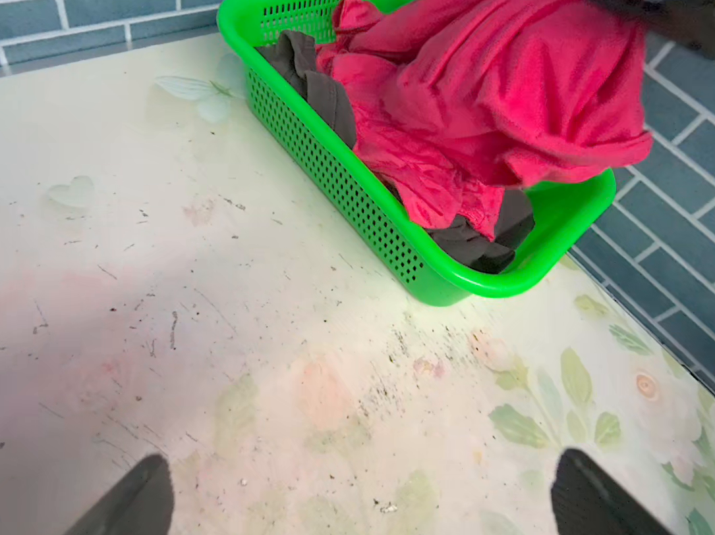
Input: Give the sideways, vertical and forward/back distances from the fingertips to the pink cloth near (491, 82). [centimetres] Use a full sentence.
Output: To touch the pink cloth, the robot must shift its gripper 9.6cm to the right, 2.7cm up and 25.0cm forward.
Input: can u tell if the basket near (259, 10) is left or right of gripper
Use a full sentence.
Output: The lateral correction needed for the basket is to the left.
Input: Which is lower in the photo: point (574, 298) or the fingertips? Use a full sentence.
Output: The fingertips are lower in the photo.
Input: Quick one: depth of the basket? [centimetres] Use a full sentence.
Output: From the viewpoint of this photo, the basket is 43.2cm away.
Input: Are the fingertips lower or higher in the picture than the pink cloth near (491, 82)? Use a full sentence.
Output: In the picture, the fingertips appear lower than the pink cloth near (491, 82).
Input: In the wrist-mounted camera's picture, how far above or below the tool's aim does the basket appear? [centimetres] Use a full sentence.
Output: In the end effector frame, the vertical misalignment between the approach axis and the basket is 6.1cm up.
